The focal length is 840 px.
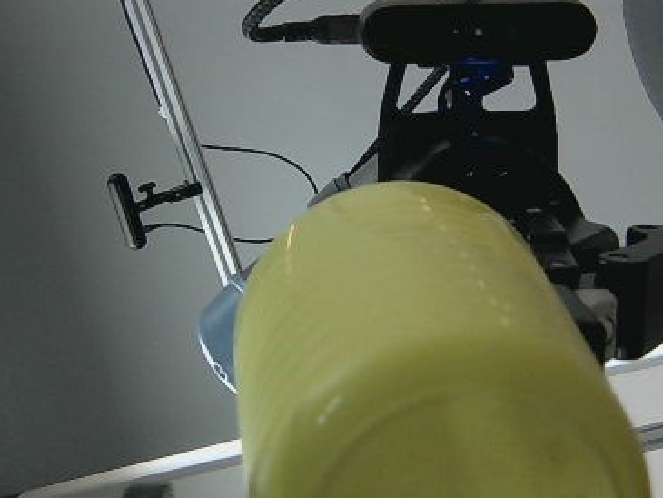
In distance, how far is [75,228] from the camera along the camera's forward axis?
9.101 ft

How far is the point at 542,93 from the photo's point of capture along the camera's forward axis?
0.334 meters

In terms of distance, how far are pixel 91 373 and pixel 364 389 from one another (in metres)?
2.921

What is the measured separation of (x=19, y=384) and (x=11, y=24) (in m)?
1.210

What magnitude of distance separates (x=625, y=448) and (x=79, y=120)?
271.2 cm

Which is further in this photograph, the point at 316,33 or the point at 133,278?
the point at 133,278

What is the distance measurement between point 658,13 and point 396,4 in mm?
1950

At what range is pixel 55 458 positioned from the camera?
3.023 metres

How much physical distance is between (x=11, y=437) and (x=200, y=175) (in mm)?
2069

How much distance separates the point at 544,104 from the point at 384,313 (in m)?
0.227

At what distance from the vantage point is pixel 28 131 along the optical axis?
2716mm

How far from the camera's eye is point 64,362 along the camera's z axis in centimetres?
291.3

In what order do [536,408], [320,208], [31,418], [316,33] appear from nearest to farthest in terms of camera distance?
1. [536,408]
2. [320,208]
3. [316,33]
4. [31,418]

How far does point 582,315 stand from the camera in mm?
197

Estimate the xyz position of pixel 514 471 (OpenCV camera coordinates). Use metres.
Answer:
(0.028, 0.034, 0.130)

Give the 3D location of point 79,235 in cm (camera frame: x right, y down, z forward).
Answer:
(-81.7, -4.6, 277.9)

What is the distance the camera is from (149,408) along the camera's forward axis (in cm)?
289.9

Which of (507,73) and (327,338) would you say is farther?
(507,73)

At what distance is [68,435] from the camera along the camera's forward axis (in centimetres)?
298.8

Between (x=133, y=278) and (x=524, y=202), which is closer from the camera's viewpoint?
(x=524, y=202)

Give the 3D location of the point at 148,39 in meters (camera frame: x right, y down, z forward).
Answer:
(-0.281, -0.322, 1.289)

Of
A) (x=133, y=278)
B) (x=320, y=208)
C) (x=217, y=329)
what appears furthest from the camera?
(x=133, y=278)

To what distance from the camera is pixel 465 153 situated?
0.973 ft
